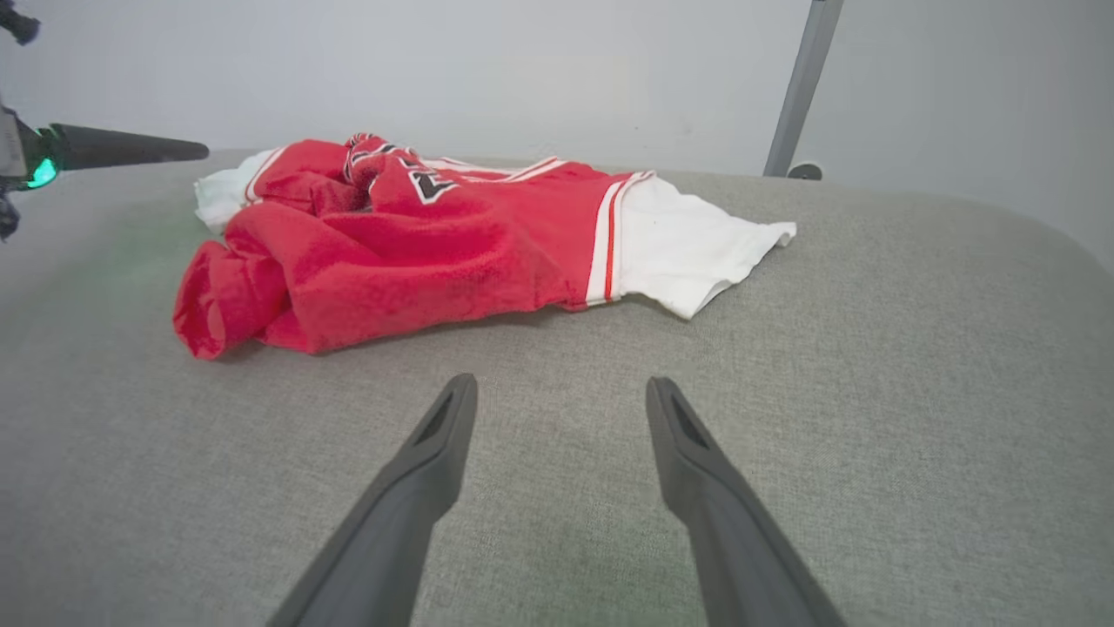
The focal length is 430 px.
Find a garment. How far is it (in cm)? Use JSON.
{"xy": [419, 243], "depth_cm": 22.6}
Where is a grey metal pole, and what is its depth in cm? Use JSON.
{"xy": [796, 86], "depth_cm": 47.7}
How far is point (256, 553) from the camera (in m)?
0.18
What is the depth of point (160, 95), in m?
0.64
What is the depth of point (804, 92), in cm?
47.9
